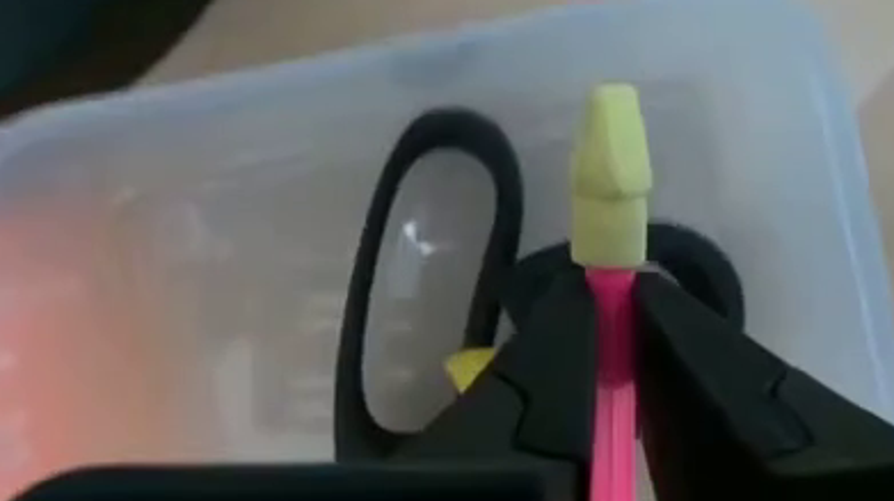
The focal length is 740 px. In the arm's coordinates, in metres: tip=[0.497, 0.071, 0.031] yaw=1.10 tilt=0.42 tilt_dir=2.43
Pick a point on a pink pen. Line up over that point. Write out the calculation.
Pink pen: pixel (609, 216)
Spot straight below the gripper: (578, 280)
Gap right in the image ~ -0.003 m
Gap up in the image ~ 0.012 m
Image right, in the arm's axes = (cos(yaw), sin(yaw)) = (cos(1.10), sin(1.10)) = (0.454, 0.891)
Image up, in the arm's axes = (-sin(yaw), cos(yaw)) = (-0.891, 0.454)
Move = gap right * image right + gap up * image up = -0.003 * (0.454, 0.891) + 0.012 * (-0.891, 0.454) = (-0.012, 0.003) m
Target = tip + move = (0.497, 0.071) + (-0.012, 0.003) = (0.485, 0.074) m
Length of the move = sqrt((-0.012)**2 + 0.003**2) = 0.012 m
Lined up before moving (within 0.02 m)? 0.012 < 0.02, so yes
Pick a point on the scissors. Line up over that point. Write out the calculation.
Scissors: pixel (421, 264)
Spot straight below the gripper: (578, 280)
Gap right in the image ~ -0.029 m
Gap up in the image ~ 0.003 m
Image right, in the arm's axes = (cos(yaw), sin(yaw)) = (cos(1.10), sin(1.10)) = (0.454, 0.891)
Image up, in the arm's axes = (-sin(yaw), cos(yaw)) = (-0.891, 0.454)
Move = gap right * image right + gap up * image up = -0.029 * (0.454, 0.891) + 0.003 * (-0.891, 0.454) = (-0.016, -0.024) m
Target = tip + move = (0.497, 0.071) + (-0.016, -0.024) = (0.481, 0.047) m
Length of the move = sqrt((-0.016)**2 + (-0.024)**2) = 0.029 m
Lined up before moving (within 0.02 m)? 0.029 >= 0.02, so no
